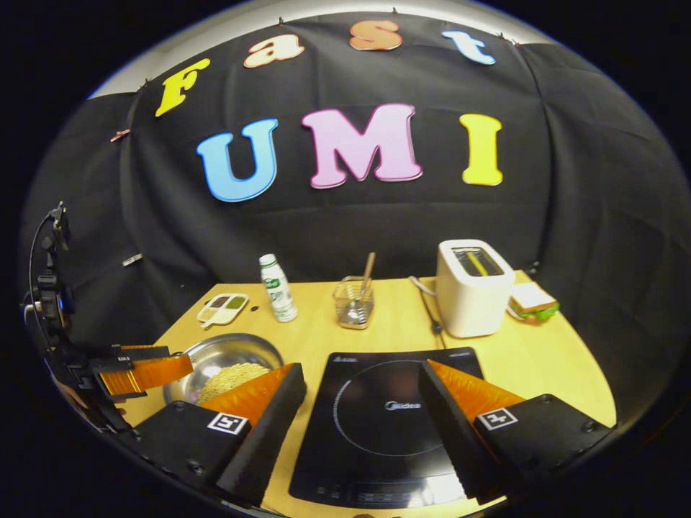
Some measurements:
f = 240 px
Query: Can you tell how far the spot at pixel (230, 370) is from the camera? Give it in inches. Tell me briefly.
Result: The z-distance from the camera to the spot at pixel (230, 370) is 15.2 inches.
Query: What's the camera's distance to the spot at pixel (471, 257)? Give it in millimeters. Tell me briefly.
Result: The spot at pixel (471, 257) appears at a camera distance of 494 millimeters.
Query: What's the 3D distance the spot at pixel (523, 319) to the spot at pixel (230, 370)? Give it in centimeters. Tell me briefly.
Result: The distance from the spot at pixel (523, 319) to the spot at pixel (230, 370) is 67.4 centimeters.
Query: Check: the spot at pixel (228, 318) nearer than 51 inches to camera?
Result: yes
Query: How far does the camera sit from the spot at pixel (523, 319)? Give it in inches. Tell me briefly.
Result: In camera coordinates, the spot at pixel (523, 319) has a depth of 16.3 inches.
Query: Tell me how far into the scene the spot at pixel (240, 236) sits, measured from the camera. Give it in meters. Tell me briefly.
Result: From the lens, the spot at pixel (240, 236) is about 0.876 meters away.
